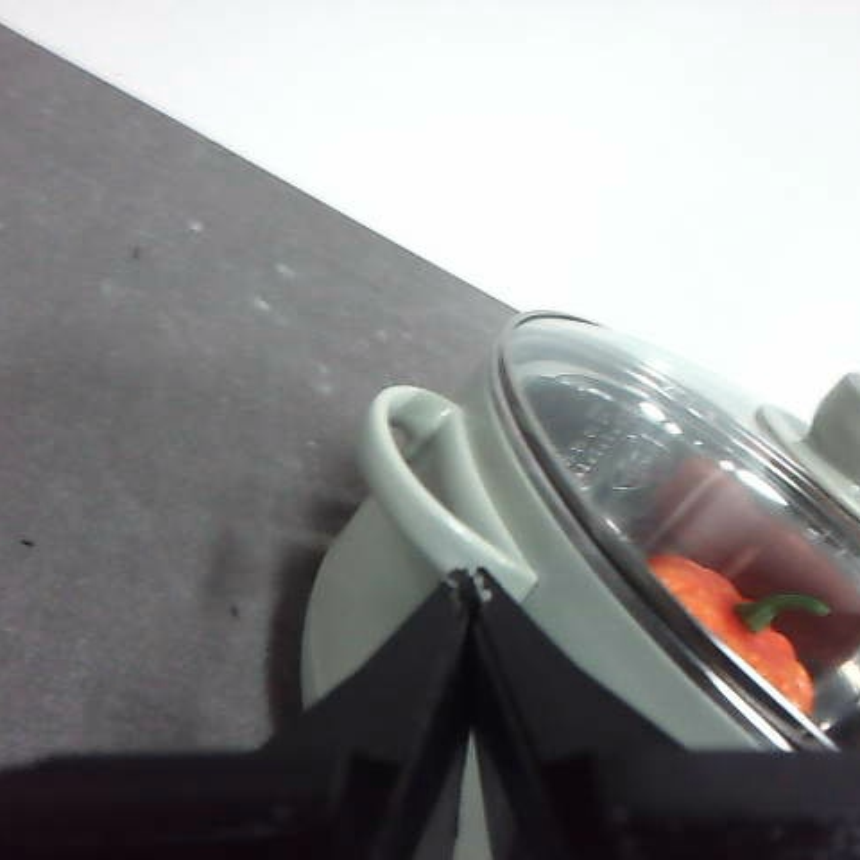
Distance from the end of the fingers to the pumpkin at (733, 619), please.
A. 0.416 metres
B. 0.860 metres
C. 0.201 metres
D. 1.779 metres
C. 0.201 metres
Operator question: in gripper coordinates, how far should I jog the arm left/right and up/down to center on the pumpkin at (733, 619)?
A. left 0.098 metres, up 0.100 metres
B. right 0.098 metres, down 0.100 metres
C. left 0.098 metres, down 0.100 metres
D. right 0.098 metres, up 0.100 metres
B. right 0.098 metres, down 0.100 metres
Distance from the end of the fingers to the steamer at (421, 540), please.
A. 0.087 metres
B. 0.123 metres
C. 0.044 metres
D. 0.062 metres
D. 0.062 metres
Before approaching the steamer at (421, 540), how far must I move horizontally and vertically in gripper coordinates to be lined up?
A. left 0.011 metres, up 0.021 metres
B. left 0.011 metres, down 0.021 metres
B. left 0.011 metres, down 0.021 metres
